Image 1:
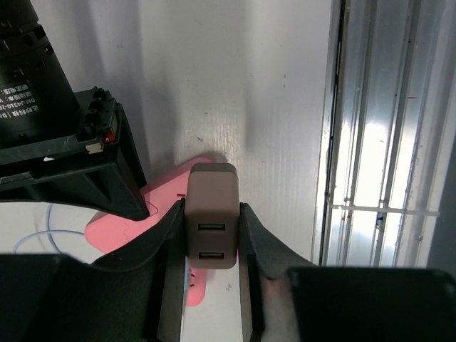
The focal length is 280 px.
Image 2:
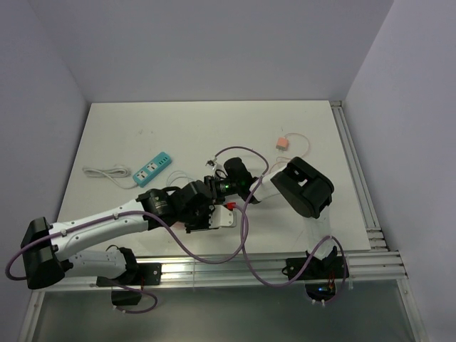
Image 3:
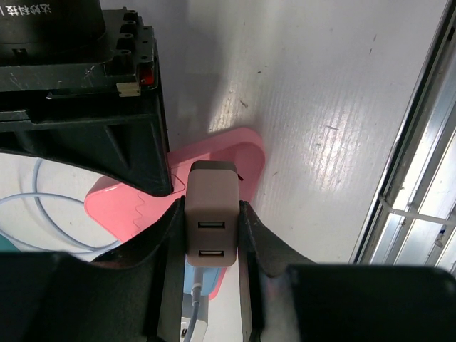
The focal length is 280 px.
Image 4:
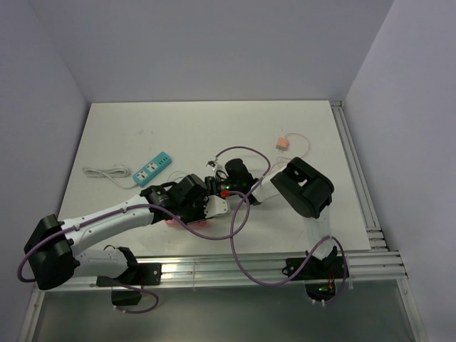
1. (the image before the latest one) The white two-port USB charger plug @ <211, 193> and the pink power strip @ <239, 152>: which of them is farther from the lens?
the pink power strip
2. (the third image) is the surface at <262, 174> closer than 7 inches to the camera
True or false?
false
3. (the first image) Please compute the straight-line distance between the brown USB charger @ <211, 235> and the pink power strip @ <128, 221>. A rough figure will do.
~6 inches
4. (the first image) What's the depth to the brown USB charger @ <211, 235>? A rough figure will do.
~5 inches
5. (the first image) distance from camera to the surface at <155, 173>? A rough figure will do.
~11 inches
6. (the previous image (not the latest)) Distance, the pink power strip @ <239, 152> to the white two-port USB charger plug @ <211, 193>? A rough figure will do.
~2 inches
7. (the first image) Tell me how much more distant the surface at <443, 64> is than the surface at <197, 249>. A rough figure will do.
~3 inches
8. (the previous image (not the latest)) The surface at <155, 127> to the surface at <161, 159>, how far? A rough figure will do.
~1 inch
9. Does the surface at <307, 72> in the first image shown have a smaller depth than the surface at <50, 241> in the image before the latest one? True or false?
true
